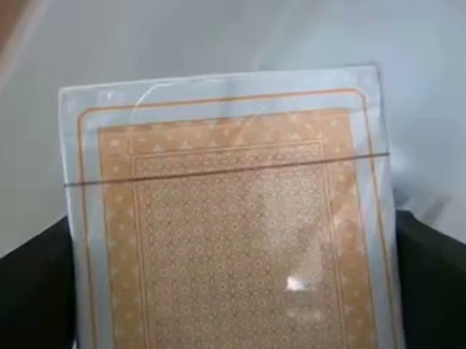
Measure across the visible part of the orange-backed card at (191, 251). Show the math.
Physical size ≈ 6.1 cm
Opposite edges: (76, 261), (394, 235)
Size in pixels = √((394 - 76)² + (261 - 235)²) = 319 px
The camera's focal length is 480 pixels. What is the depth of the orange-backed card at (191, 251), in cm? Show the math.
Distance = focal length × physical size / size in pixels = 480 × 6.1 / 319 = 9.2 cm
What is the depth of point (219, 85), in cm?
9.0
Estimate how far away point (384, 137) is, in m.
0.090
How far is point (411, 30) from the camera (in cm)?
16.7
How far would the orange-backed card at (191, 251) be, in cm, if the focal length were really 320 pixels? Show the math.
Distance = focal length × physical size / size in pixels = 320 × 6.1 / 319 = 6.1 cm
